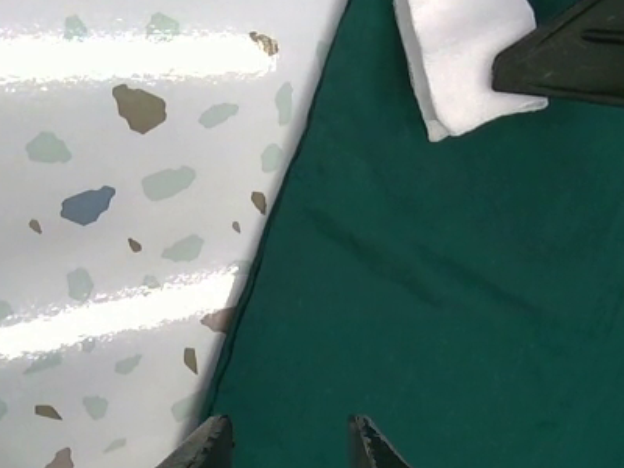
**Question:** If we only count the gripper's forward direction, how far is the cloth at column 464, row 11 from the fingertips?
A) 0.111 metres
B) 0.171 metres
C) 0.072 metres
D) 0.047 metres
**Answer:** B

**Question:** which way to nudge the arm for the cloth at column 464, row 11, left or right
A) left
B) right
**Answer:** B

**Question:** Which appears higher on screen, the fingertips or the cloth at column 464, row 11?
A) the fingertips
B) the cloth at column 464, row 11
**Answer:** B

